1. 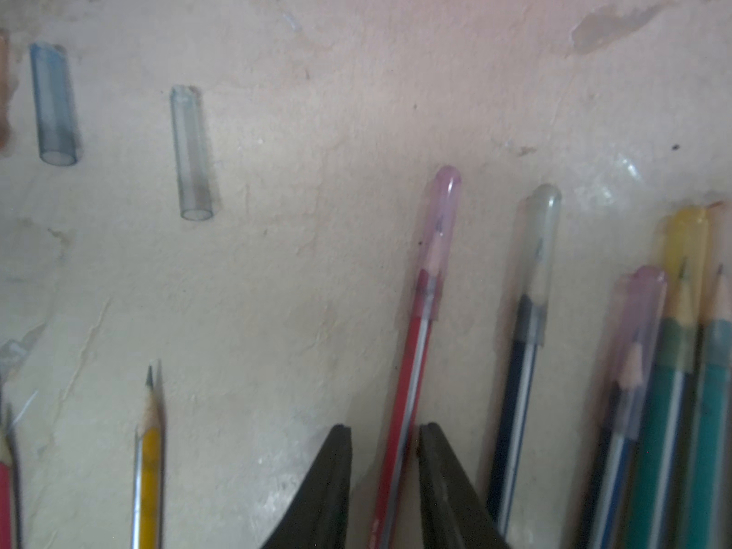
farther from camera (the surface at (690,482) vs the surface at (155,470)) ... surface at (155,470)
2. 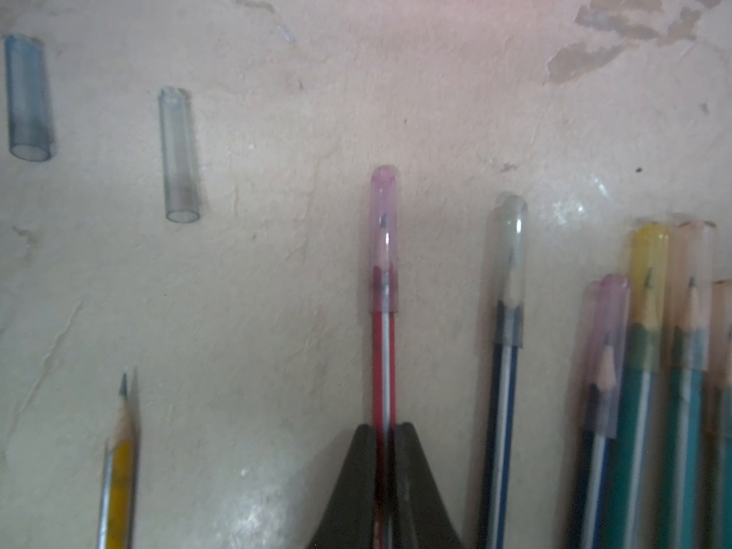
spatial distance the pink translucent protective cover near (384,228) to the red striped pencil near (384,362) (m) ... 0.042
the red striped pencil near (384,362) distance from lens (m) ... 0.100
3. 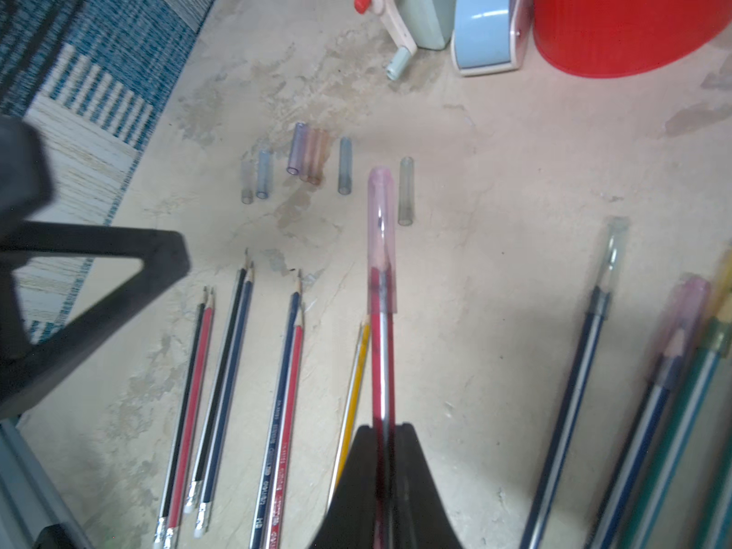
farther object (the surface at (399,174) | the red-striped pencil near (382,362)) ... surface at (399,174)
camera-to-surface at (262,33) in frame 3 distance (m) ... 0.386
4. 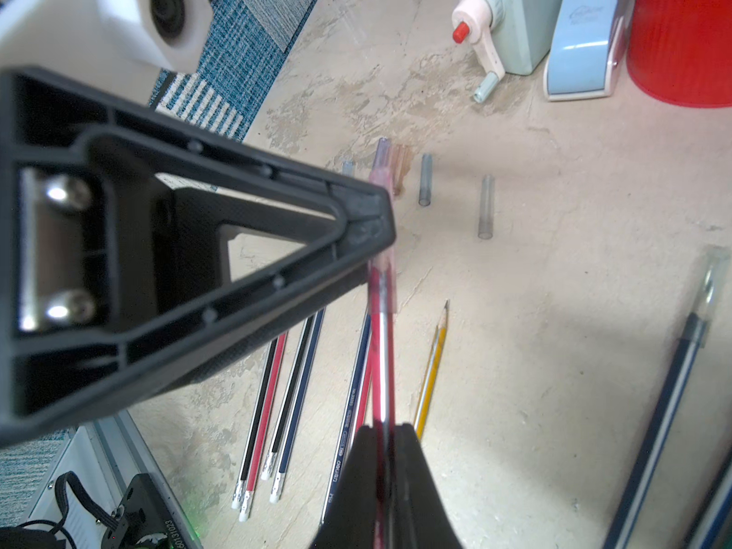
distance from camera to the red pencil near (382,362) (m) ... 0.099
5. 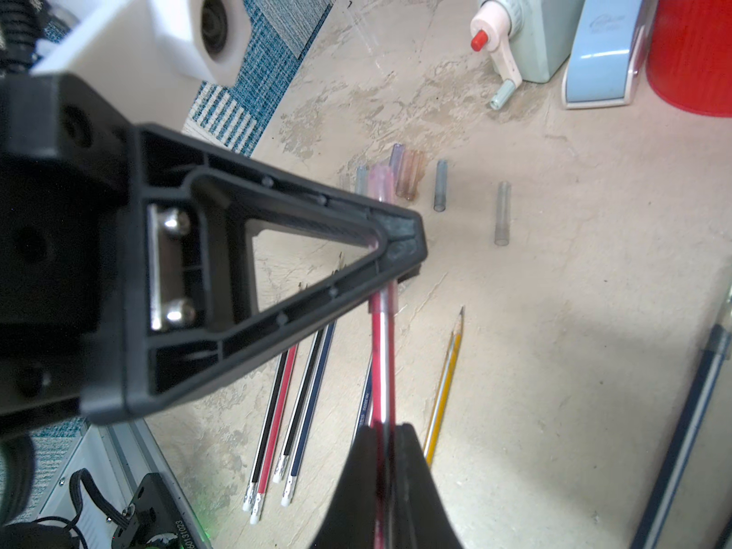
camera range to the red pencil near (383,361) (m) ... 0.098
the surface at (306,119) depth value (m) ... 0.447
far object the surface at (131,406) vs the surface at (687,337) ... surface at (687,337)
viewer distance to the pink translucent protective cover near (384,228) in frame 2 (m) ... 0.109
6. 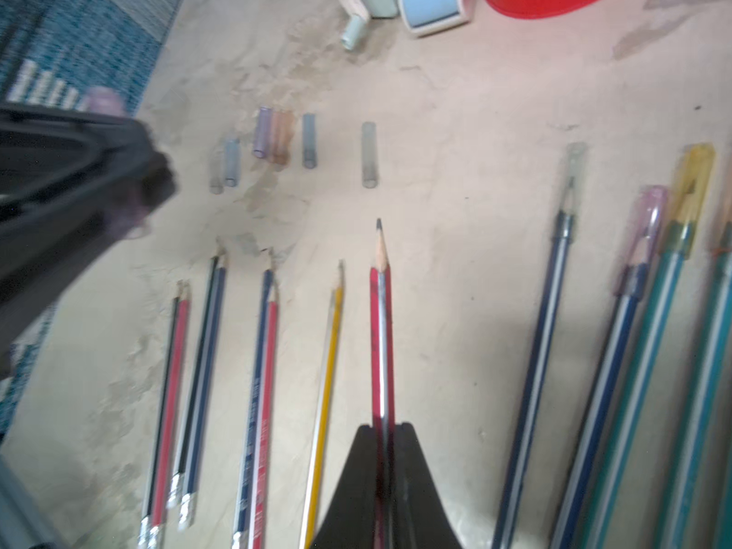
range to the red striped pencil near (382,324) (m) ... 0.101
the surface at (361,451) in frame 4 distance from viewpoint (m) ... 0.082
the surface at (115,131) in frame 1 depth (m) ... 0.129
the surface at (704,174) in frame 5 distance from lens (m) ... 0.164
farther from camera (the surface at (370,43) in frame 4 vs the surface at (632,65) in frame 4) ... surface at (370,43) in frame 4
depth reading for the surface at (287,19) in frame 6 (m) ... 0.325
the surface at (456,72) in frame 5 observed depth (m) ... 0.310
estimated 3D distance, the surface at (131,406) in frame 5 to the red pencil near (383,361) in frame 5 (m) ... 0.064
